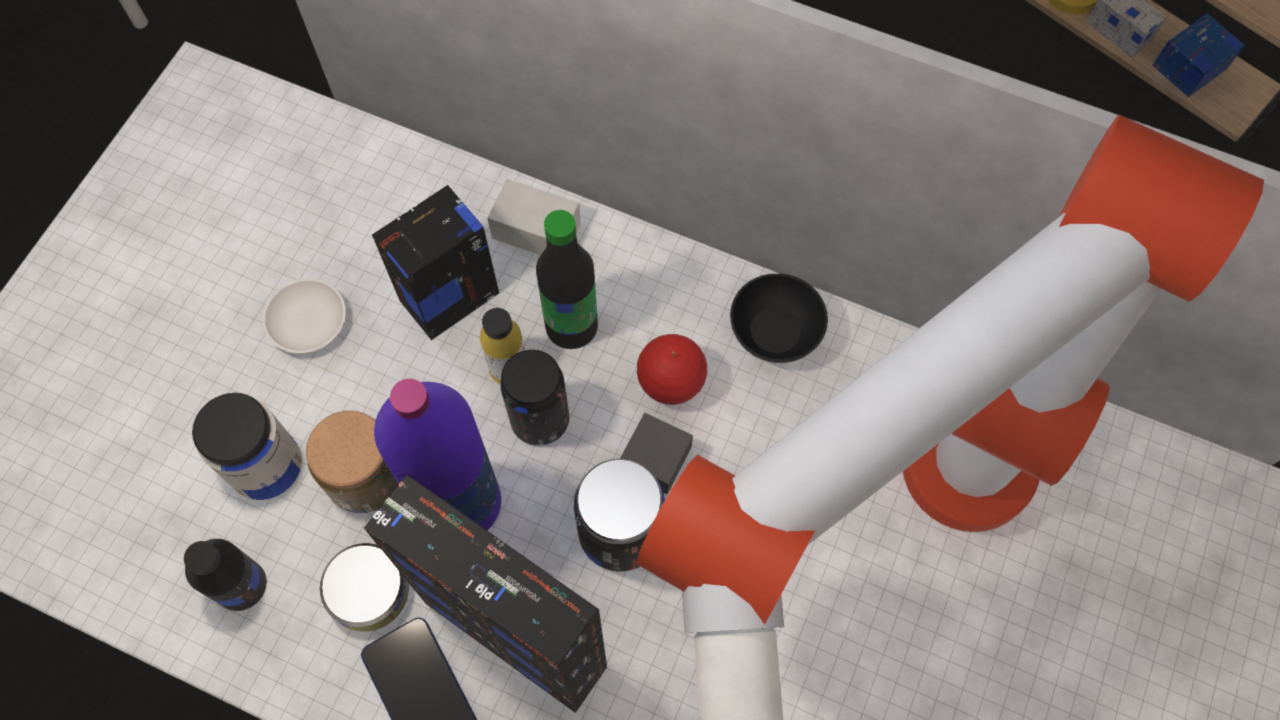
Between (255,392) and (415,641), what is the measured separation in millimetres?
337

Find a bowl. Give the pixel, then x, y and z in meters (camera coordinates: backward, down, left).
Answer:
(304, 316), at (-1.325, -0.049, 0.380)

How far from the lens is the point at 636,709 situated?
3.812 feet

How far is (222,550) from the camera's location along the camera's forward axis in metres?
1.118

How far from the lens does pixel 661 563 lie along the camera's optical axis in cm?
94.3

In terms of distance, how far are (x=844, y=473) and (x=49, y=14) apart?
2091 millimetres

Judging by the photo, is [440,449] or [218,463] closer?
[440,449]

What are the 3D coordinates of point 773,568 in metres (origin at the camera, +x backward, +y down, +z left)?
(-0.914, 0.163, -0.104)

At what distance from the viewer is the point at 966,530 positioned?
48.31 inches

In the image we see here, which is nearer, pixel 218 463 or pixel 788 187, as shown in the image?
pixel 218 463

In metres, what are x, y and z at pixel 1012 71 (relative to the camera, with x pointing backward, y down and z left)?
(-2.285, -0.564, -0.728)

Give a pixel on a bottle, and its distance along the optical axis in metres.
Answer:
(224,574), 1.114 metres

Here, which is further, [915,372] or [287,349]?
[287,349]

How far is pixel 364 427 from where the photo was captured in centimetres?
117.6

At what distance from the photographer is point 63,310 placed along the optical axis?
133.1 cm

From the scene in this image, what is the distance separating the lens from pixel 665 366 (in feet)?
4.042

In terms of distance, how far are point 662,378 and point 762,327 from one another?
15.6 centimetres

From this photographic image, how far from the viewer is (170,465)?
1.259 metres

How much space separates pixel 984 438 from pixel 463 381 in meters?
0.564
